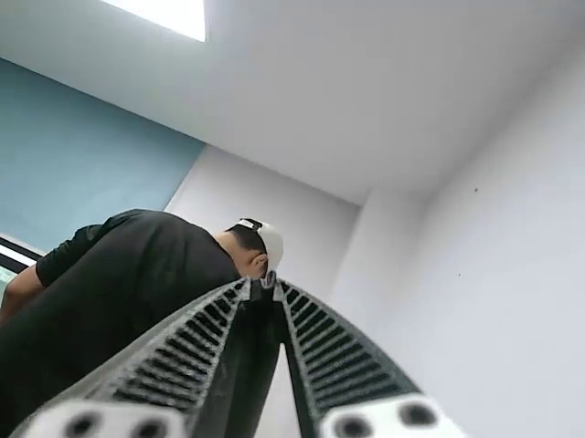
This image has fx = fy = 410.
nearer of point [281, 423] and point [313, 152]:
point [281, 423]
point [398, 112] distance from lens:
1.68 metres
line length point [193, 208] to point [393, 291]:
1.11 metres
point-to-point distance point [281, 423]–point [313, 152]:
1.23 metres
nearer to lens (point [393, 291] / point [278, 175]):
point [393, 291]
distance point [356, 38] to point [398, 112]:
0.35 metres
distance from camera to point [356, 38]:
1.49 metres
